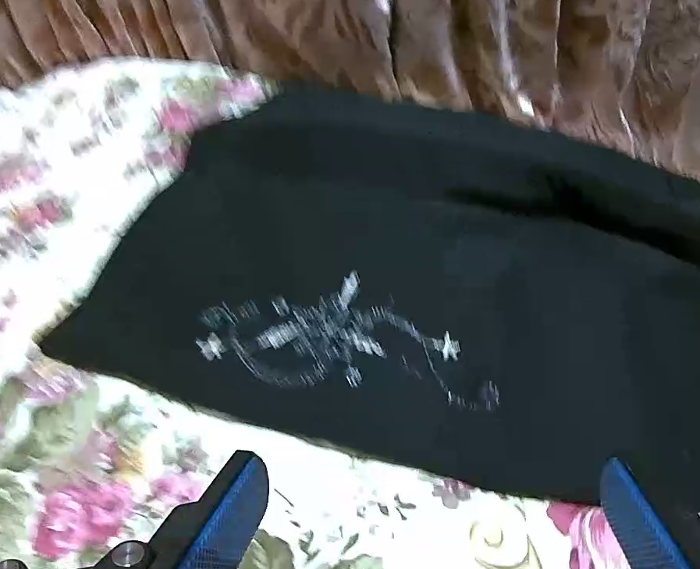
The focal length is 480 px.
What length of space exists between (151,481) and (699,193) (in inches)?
19.03

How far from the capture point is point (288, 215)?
1.014ft

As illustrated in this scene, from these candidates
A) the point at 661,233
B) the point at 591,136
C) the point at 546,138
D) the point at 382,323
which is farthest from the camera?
the point at 591,136

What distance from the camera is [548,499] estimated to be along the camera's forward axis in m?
0.182

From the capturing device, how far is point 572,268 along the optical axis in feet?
0.926

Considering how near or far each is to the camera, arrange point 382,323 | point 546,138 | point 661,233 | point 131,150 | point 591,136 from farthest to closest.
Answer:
point 591,136
point 131,150
point 546,138
point 661,233
point 382,323

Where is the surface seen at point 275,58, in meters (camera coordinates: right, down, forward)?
(-0.096, -0.263, 0.516)

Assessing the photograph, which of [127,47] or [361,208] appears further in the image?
[127,47]

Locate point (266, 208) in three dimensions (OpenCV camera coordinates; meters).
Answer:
(-0.057, -0.051, 0.316)

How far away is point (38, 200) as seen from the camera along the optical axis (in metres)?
0.362

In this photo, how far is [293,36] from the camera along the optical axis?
0.481m

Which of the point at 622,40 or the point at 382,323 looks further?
the point at 622,40

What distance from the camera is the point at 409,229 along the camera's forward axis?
299mm

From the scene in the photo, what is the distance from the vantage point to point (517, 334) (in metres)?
0.242

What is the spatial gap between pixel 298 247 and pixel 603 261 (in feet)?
0.656

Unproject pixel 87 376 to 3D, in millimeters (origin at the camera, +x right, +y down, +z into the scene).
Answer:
(-147, 47, 234)

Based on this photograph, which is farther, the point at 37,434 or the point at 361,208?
the point at 361,208

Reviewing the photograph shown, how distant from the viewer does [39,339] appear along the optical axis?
9.99 inches

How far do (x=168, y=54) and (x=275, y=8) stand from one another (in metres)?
0.165

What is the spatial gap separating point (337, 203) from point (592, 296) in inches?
6.89

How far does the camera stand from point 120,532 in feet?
0.548

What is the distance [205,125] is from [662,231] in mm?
381

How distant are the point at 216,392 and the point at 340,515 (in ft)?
0.270
